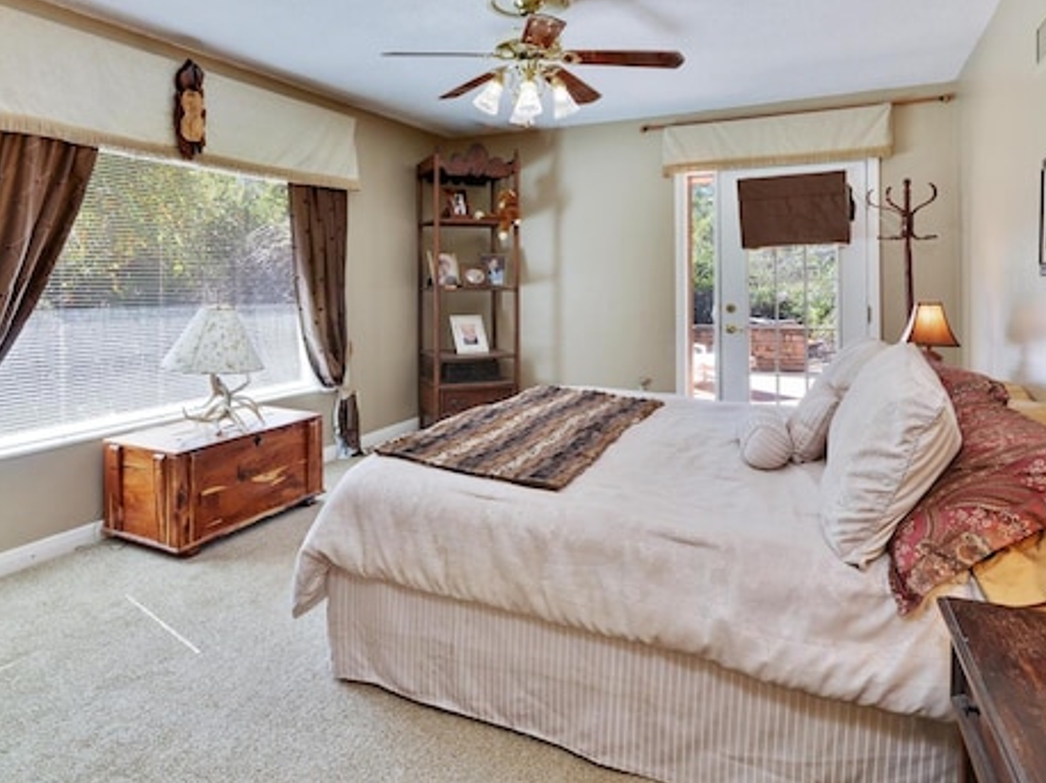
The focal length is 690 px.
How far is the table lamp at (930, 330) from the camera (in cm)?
318.6
